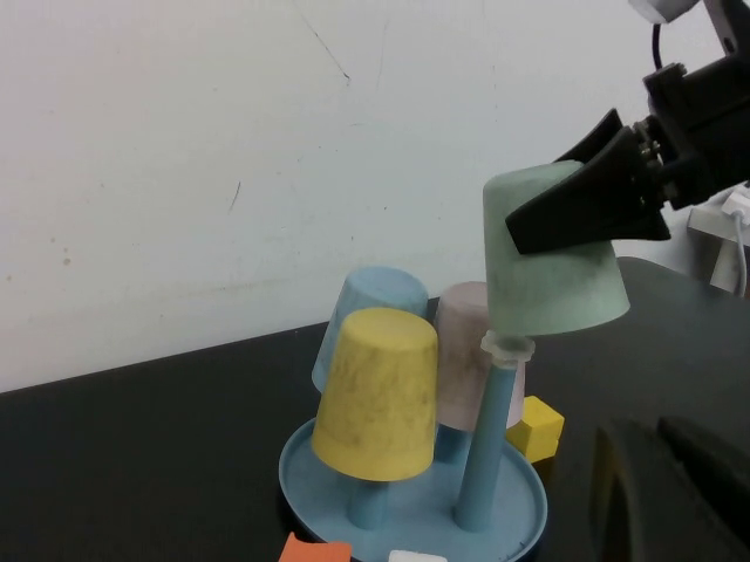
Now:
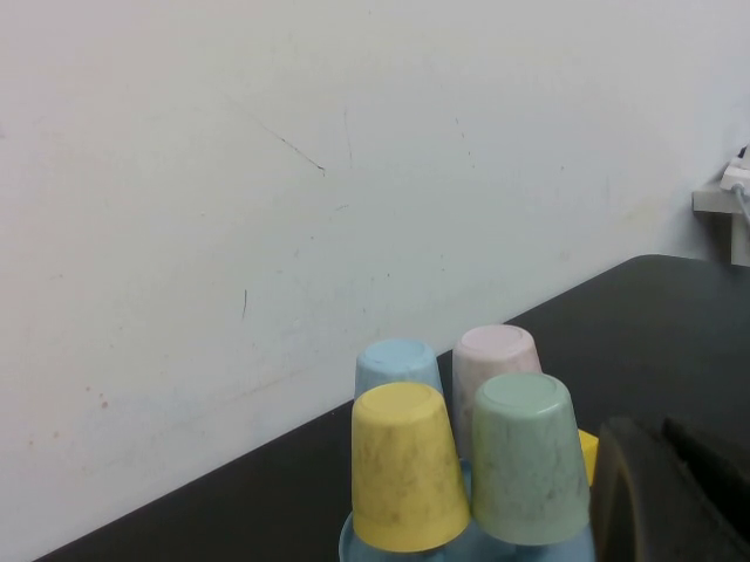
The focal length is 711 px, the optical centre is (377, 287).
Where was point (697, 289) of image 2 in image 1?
[676, 302]
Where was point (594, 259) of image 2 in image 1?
hidden
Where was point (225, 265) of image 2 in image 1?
[227, 149]
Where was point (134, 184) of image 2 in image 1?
[153, 34]
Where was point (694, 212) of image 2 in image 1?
[688, 229]
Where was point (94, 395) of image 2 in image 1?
[59, 247]
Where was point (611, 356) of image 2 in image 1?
[582, 344]
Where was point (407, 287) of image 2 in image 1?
[401, 225]
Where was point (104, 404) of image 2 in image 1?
[68, 260]
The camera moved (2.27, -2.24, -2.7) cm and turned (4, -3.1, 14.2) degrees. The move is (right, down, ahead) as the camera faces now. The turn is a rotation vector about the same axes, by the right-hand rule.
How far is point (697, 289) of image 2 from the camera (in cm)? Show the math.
In image 1: (676, 302)
Lens distortion: small
Without the rotation = (676, 302) rotated by (-4, 3.1, -14.2) degrees = (723, 272)
Disparity in x = 723 - 697 = 26 px
Pixels from centre = 723 - 377 = 346 px
Depth = (focal length × move right - pixels from centre × move ahead) / disparity = (711 × 2.27 - 346 × (-2.7)) / 26 = (1613.97 - (-934.2)) / 26 = 2548.17 / 26 = 98.0 cm
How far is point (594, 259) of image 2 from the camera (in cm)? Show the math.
In image 1: hidden, so can't triangulate
Estimated depth ≈ 103.1 cm
